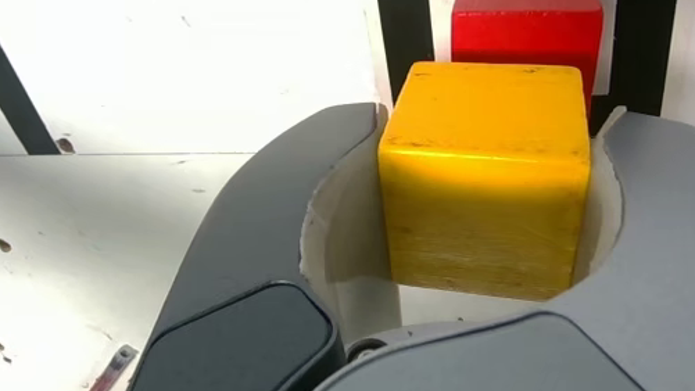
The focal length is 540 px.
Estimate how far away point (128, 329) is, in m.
0.337
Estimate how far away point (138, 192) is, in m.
0.267
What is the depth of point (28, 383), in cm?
40.4
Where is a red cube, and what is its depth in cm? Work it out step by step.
Position in the image: (527, 27)
Edge pixels: (451, 15), (601, 42)
Apparent size = sqrt((601 - 451)**2 + (42 - 15)**2) = 152 px
Real size ~ 4.0 cm
Distance = focal length * real size / apparent size = 540 * 4.0 / 152 = 14.2 cm
